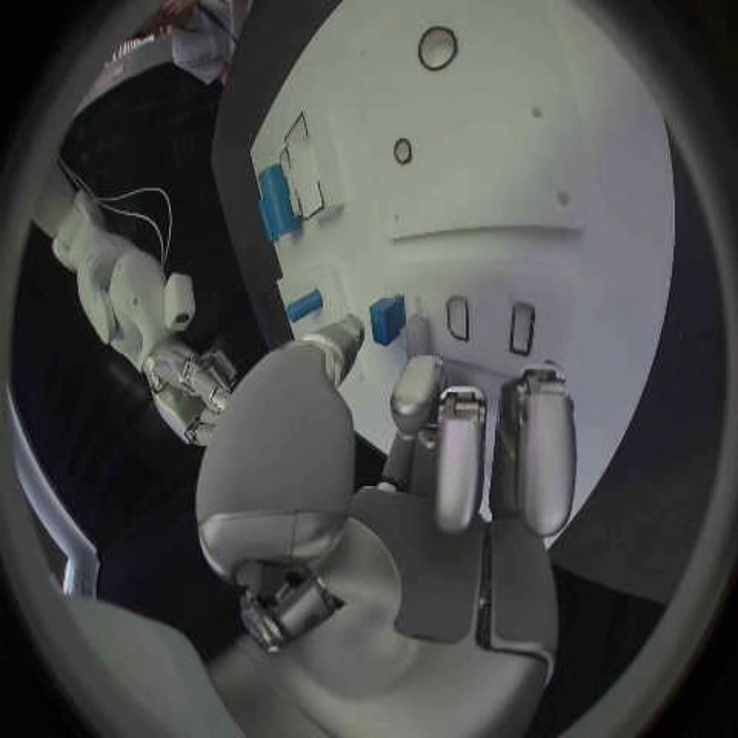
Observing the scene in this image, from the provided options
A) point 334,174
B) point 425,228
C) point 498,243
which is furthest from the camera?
point 334,174

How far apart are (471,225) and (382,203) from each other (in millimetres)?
61

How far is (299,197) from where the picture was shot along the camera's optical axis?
0.530ft

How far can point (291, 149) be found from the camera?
14.6 centimetres

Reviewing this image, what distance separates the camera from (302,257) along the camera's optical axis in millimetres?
212

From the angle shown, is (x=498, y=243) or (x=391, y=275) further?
(x=391, y=275)

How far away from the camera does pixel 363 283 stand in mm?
163

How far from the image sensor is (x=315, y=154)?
0.434 feet

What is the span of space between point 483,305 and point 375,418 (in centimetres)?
15.7

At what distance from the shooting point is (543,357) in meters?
0.088

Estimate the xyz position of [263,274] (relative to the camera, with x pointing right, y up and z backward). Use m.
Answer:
(-0.181, 0.128, -0.310)

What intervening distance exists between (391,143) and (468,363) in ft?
0.389

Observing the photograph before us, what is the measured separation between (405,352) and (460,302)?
2.31 inches

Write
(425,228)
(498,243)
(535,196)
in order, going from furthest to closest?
(425,228) > (498,243) > (535,196)

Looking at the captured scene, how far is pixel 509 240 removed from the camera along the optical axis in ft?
0.265

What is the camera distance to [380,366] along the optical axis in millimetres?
189

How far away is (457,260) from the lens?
0.343 feet

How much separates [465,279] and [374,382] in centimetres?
12.2

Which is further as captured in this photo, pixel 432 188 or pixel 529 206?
pixel 432 188

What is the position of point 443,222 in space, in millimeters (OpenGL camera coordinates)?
(39, 64, -99)

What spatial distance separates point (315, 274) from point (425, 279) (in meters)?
0.125

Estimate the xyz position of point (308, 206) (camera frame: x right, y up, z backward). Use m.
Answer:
(-0.054, 0.111, -0.153)

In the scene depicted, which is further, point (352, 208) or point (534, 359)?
point (352, 208)
